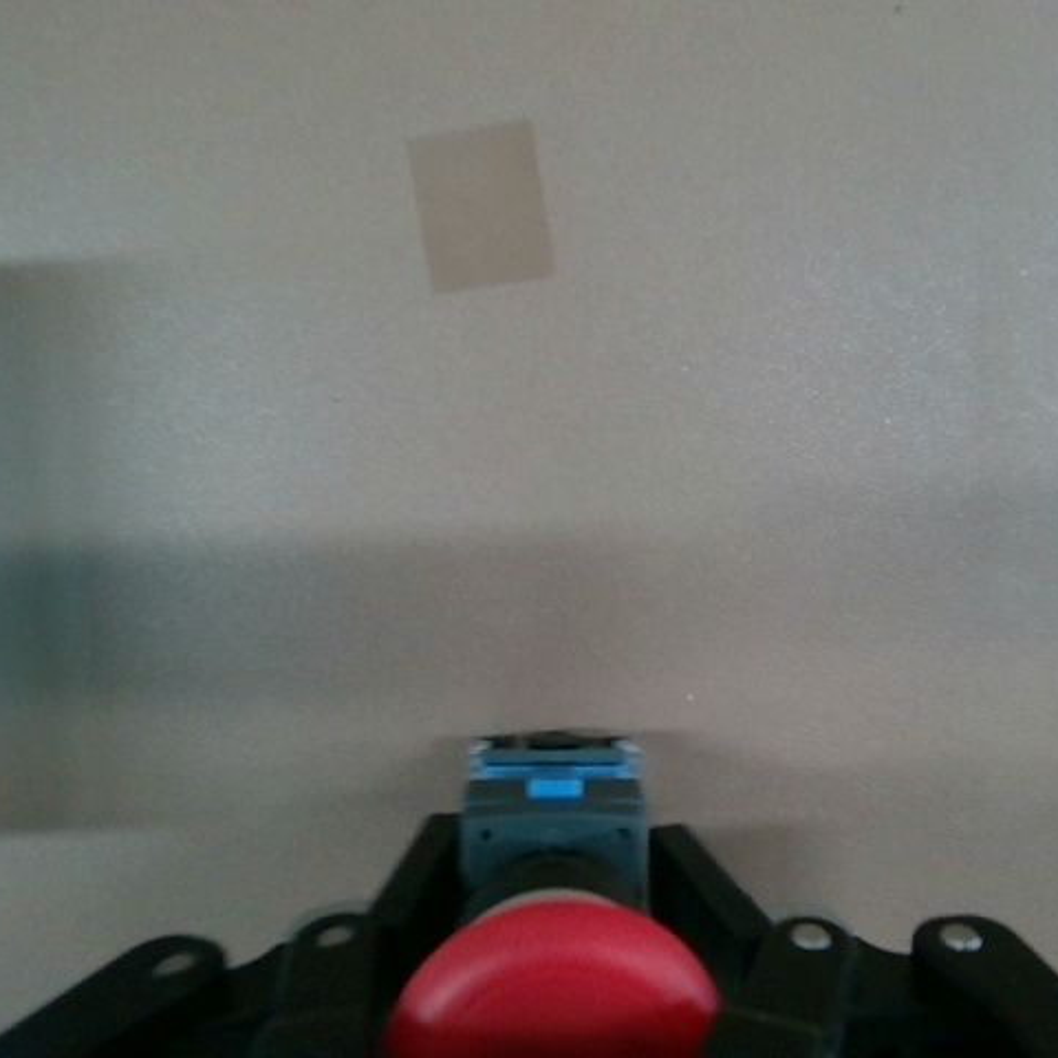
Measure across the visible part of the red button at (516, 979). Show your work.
True size ≈ 3.5 cm
Edge pixels: (411, 979), (710, 979)
Size in pixels = 710 − 411 = 299 px
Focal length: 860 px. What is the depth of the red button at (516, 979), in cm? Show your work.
Depth = focal length × true size / size in pixels = 860 × 3.5 / 299 = 10.1 cm
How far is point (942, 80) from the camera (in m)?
0.161
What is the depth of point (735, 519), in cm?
16.6
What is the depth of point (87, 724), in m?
0.168
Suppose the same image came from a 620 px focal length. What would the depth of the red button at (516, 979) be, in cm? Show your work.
Depth = focal length × true size / size in pixels = 620 × 3.5 / 299 = 7.3 cm
